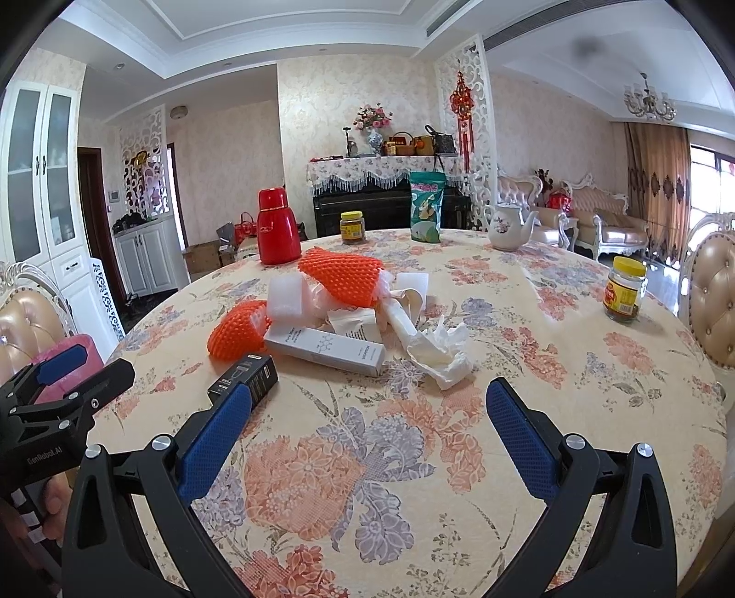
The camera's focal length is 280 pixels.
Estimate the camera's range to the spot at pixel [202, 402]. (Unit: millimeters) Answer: 293mm
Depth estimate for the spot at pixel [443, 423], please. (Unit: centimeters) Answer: 25.4cm
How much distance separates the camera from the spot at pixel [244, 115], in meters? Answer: 3.187m
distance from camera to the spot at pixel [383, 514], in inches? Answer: 6.7in
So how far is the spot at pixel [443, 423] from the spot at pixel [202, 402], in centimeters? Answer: 28.3cm
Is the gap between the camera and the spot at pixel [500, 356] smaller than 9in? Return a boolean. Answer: false
